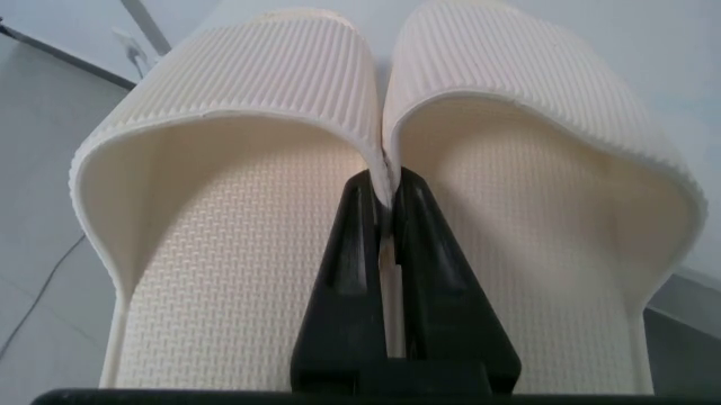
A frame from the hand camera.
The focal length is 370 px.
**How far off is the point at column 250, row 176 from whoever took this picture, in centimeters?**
roughly 22.4 centimeters

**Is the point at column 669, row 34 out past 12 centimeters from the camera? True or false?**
true

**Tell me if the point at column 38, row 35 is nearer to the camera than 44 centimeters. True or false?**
false

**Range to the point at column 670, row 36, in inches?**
roughly 11.6 inches

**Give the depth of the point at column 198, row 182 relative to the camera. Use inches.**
roughly 8.8 inches

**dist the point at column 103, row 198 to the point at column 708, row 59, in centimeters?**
roughly 42.2 centimeters

